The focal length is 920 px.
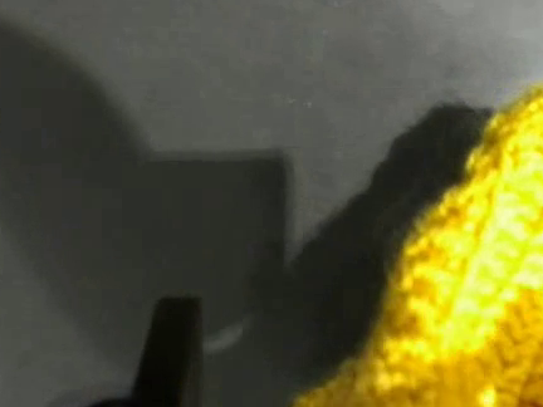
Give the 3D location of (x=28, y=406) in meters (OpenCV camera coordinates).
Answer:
(-0.077, 0.065, 0.291)

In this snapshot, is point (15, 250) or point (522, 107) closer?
point (522, 107)

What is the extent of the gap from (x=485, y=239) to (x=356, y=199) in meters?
0.08

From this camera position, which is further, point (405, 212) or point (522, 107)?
point (405, 212)

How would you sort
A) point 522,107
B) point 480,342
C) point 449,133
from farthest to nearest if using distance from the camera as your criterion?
point 449,133 → point 522,107 → point 480,342

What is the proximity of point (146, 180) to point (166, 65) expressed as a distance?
0.04 meters

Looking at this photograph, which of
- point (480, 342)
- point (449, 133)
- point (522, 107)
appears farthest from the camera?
point (449, 133)

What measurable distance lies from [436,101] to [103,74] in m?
0.10

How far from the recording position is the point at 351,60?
279mm

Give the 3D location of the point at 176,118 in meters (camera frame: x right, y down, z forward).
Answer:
(-0.029, -0.026, 0.285)

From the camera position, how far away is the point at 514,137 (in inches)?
8.31

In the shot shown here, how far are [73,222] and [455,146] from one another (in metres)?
0.12

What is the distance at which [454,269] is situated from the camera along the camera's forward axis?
0.653ft

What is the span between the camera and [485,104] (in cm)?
27.4

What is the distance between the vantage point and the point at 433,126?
27.6cm

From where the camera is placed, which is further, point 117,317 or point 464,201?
point 117,317

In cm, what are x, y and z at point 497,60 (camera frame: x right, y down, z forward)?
(6.7, -4.2, 27.4)

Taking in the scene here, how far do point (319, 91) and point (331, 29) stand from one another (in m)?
0.02

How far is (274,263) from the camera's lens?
0.926ft

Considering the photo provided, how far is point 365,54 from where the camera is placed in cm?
27.8

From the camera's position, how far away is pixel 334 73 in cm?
27.9

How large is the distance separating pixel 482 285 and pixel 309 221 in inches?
3.62

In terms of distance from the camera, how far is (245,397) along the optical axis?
0.28m
